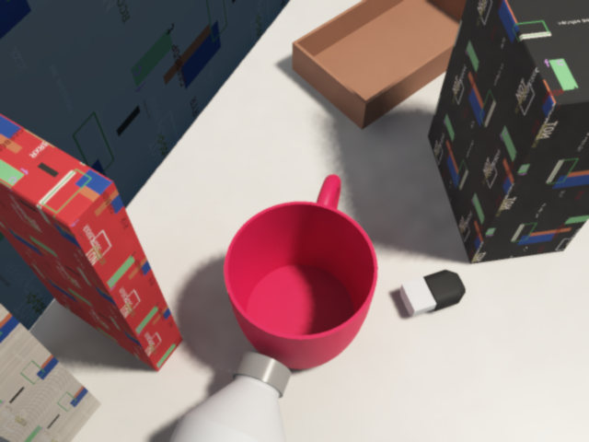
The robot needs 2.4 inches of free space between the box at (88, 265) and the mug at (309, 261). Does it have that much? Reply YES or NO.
NO

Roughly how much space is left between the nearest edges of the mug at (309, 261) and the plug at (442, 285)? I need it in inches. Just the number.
1.1

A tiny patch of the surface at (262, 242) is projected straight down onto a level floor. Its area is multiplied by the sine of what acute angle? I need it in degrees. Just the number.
3

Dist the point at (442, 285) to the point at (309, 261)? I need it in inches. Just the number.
3.4

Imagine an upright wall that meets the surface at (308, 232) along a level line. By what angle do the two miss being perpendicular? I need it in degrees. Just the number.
87

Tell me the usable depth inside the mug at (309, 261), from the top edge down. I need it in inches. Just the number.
2.6

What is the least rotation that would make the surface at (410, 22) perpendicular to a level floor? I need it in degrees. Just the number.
90

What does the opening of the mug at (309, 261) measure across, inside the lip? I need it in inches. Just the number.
3.1

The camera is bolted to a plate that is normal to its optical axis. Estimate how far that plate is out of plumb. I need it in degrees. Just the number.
59

